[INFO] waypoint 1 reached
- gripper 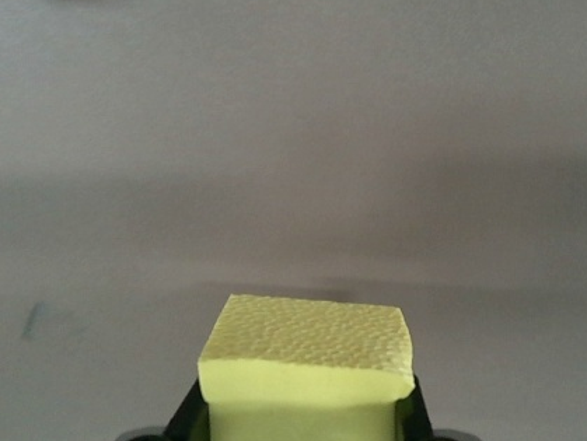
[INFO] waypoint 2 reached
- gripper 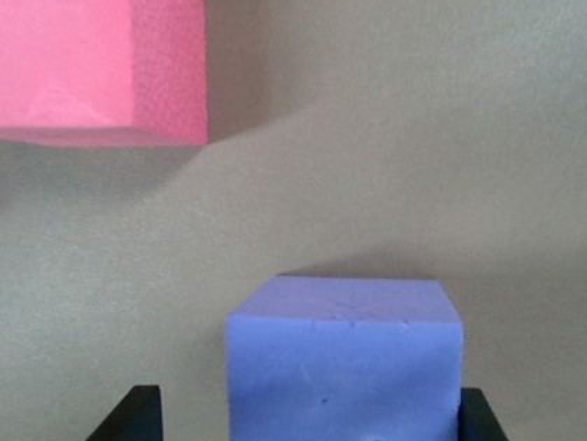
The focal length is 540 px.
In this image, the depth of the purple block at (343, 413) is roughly 13.5 cm.
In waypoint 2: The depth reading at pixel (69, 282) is 21.2 cm.
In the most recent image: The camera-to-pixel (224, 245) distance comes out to 20.1 cm.
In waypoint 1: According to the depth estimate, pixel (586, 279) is 23.3 cm from the camera.
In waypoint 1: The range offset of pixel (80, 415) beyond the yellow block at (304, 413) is 11.3 cm.
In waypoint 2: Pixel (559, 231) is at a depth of 18.0 cm.
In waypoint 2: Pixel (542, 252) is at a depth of 18.1 cm.
